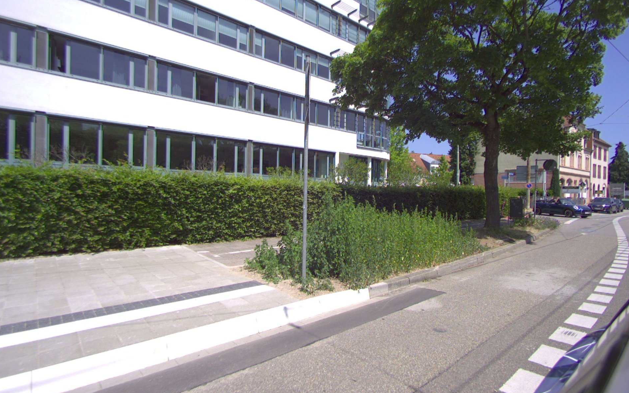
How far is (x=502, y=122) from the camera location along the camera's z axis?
45.4 feet

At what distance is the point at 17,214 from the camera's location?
19.9 ft

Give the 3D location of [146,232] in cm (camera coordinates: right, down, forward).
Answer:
(-392, 81, 760)

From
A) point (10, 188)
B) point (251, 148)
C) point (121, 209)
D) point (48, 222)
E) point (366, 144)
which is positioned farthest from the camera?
point (366, 144)

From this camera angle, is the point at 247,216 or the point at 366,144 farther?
the point at 366,144

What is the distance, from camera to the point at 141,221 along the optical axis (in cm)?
755

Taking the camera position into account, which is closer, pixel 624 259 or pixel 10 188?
pixel 10 188

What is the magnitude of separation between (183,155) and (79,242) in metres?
14.8

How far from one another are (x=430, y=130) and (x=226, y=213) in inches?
266

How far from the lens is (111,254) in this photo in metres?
6.72

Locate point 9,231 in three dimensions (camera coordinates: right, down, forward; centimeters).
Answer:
(-570, 63, 605)

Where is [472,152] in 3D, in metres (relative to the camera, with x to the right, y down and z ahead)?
(27.33, -7.34, 57.30)

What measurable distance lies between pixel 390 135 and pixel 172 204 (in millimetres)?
26308

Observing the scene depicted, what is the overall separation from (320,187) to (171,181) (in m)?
4.95

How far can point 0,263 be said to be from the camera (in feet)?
18.7

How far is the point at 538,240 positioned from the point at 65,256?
44.9 ft

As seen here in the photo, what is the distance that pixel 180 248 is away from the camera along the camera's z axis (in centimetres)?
768

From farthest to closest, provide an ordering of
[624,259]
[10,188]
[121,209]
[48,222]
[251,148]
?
[251,148] → [624,259] → [121,209] → [48,222] → [10,188]

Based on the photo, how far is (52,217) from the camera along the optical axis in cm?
643

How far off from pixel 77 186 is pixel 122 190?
32.0 inches

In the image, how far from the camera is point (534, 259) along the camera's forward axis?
26.4ft

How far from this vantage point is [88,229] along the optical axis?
681 centimetres

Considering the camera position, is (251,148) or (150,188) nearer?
(150,188)
